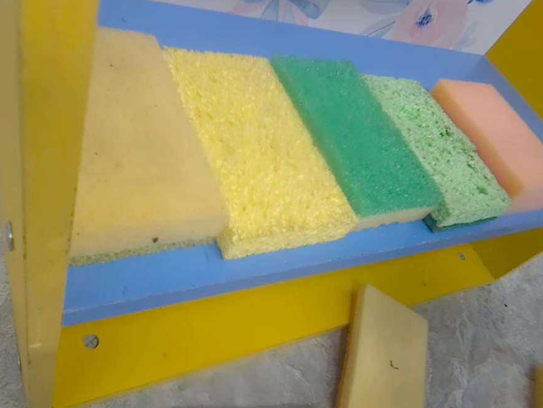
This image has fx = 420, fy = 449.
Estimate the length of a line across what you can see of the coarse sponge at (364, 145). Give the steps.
True size ≈ 11.6 cm
Edges: (320, 60), (403, 221)
Apparent size = √((403 − 320)² + (221 − 60)²) = 181 px
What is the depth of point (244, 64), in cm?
25.1
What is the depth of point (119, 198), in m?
0.161
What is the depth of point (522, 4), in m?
0.687
